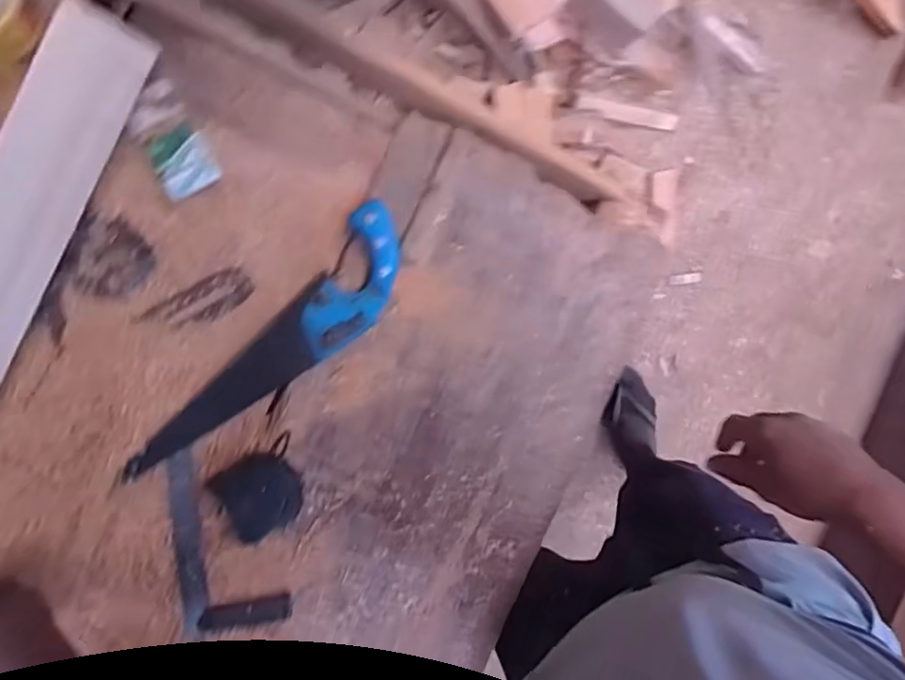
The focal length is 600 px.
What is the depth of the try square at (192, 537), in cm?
67.4
